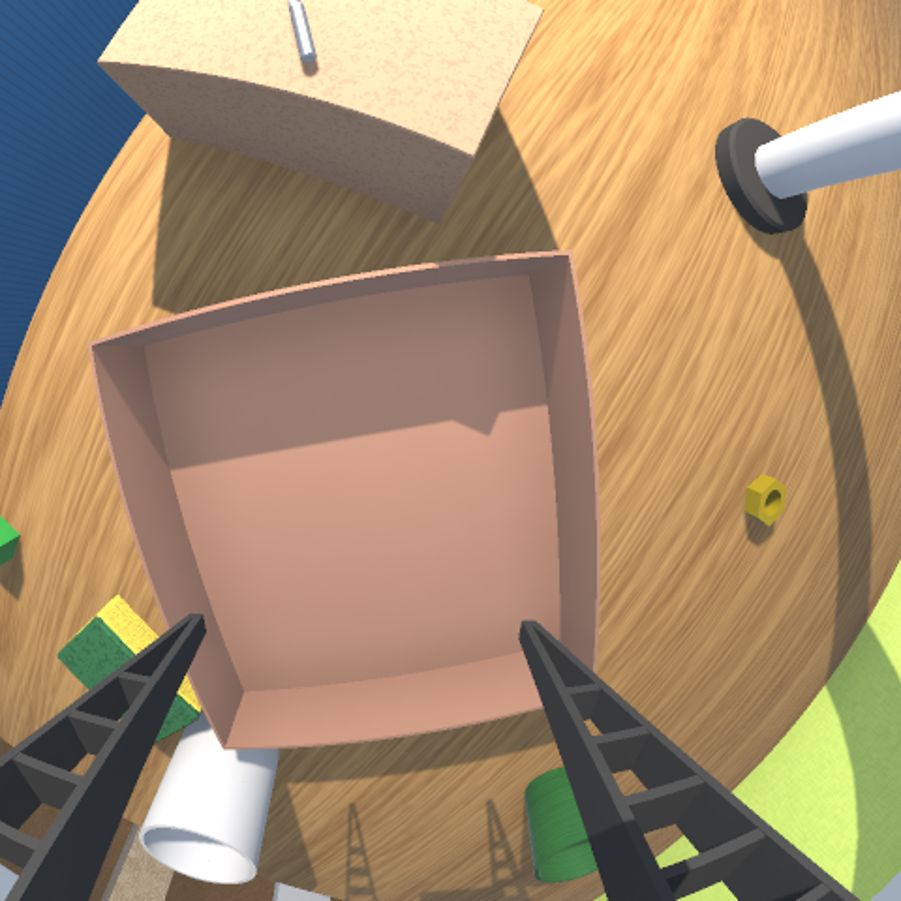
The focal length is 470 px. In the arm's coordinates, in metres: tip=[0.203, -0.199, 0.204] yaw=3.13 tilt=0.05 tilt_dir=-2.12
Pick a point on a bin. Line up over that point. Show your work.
Bin: at (365, 494)
Where the gripper would land: (366, 477)
Error right in the picture ≈ -0.001 m
Error up in the picture ≈ -0.010 m
Picture right, in the arm's axes = (cos(yaw), sin(yaw)) = (cos(3.13), sin(3.13)) = (-1.000, 0.012)
Picture up, in the arm's axes = (-sin(yaw), cos(yaw)) = (-0.012, -1.000)
Move = error right * picture right + error up * picture up = -0.001 * (-1.000, 0.012) + (-0.010) * (-0.012, -1.000) = (0.001, 0.010) m
New position = tip + move = (0.203, -0.199) + (0.001, 0.010) = (0.204, -0.189) m
Distance to move = sqrt(0.001^2 + 0.010^2) = 0.010 m
Lined up before the move (within 0.02 m)? 0.010 < 0.02, so yes
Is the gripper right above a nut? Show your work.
Nut: at (759, 494)
Where the gripper would land: (366, 477)
Error right in the picture ≈ 0.280 m
Error up in the picture ≈ -0.013 m
Picture right, in the arm's axes = (cos(yaw), sin(yaw)) = (cos(3.13), sin(3.13)) = (-1.000, 0.012)
Picture up, in the arm's axes = (-sin(yaw), cos(yaw)) = (-0.012, -1.000)
Move = error right * picture right + error up * picture up = 0.280 * (-1.000, 0.012) + (-0.013) * (-0.012, -1.000) = (-0.280, 0.016) m
New position = tip + move = (0.203, -0.199) + (-0.280, 0.016) = (-0.077, -0.183) m
Distance to move = sqrt((-0.280)^2 + 0.016^2) = 0.280 m
Lined up (within 0.02 m)? 0.280 >= 0.02, so no
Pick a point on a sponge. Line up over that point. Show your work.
Sponge: at (115, 648)
Where the gripper would land: (366, 477)
Error right in the picture ≈ -0.162 m
Error up in the picture ≈ -0.109 m
Picture right, in the arm's axes = (cos(yaw), sin(yaw)) = (cos(3.13), sin(3.13)) = (-1.000, 0.012)
Picture up, in the arm's axes = (-sin(yaw), cos(yaw)) = (-0.012, -1.000)
Move = error right * picture right + error up * picture up = -0.162 * (-1.000, 0.012) + (-0.109) * (-0.012, -1.000) = (0.163, 0.107) m
New position = tip + move = (0.203, -0.199) + (0.163, 0.107) = (0.366, -0.092) m
Distance to move = sqrt(0.163^2 + 0.107^2) = 0.195 m
Lined up before the move (within 0.02 m)? 0.195 >= 0.02, so no
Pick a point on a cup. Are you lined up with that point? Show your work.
Cup: at (556, 830)
Where the gripper would land: (366, 477)
Error right in the picture ≈ 0.142 m
Error up in the picture ≈ -0.266 m
Picture right, in the arm's axes = (cos(yaw), sin(yaw)) = (cos(3.13), sin(3.13)) = (-1.000, 0.012)
Picture up, in the arm's axes = (-sin(yaw), cos(yaw)) = (-0.012, -1.000)
Move = error right * picture right + error up * picture up = 0.142 * (-1.000, 0.012) + (-0.266) * (-0.012, -1.000) = (-0.139, 0.268) m
New position = tip + move = (0.203, -0.199) + (-0.139, 0.268) = (0.064, 0.069) m
Distance to move = sqrt((-0.139)^2 + 0.268^2) = 0.302 m
Lined up (within 0.02 m)? 0.302 >= 0.02, so no
